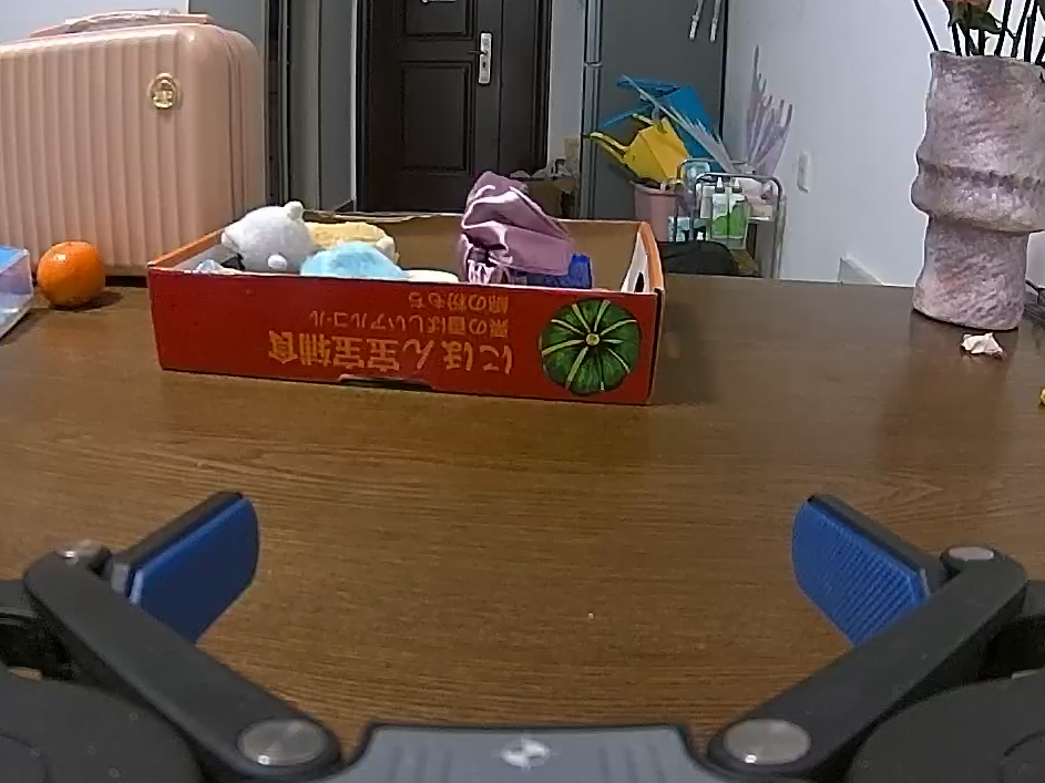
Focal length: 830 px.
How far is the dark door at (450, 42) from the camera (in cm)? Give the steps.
True size ~ 113.9 cm
Edges: (363, 40), (547, 45)
Size in the image = sqrt((547 - 363)**2 + (45 - 40)**2) = 184 px
Depth = focal length * true size / size in the image = 830 * 113.9 / 184 = 513.8 cm
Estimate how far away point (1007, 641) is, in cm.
7.6
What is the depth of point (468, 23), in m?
4.824
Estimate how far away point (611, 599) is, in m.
0.311
